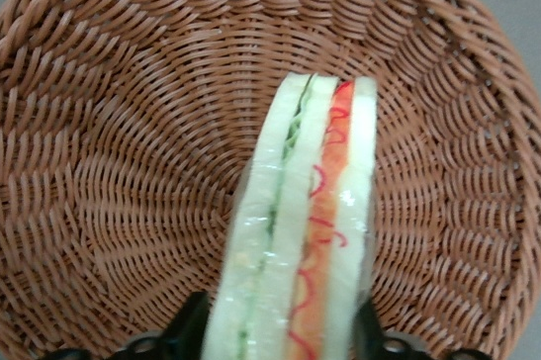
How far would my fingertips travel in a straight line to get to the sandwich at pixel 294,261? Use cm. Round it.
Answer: 3 cm
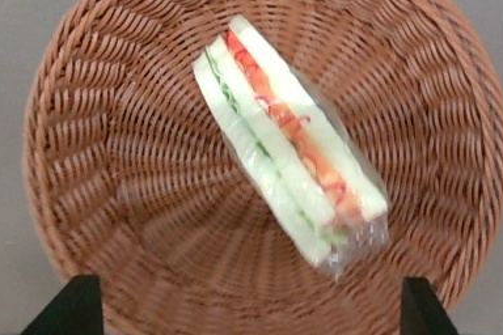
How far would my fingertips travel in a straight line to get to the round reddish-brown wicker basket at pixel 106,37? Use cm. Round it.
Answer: 20 cm
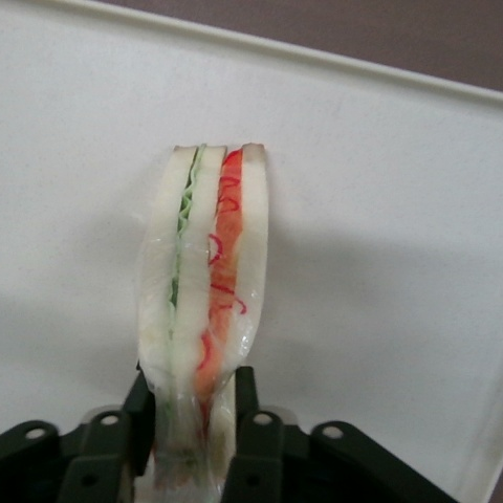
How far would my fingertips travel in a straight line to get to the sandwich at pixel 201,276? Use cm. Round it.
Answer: 5 cm
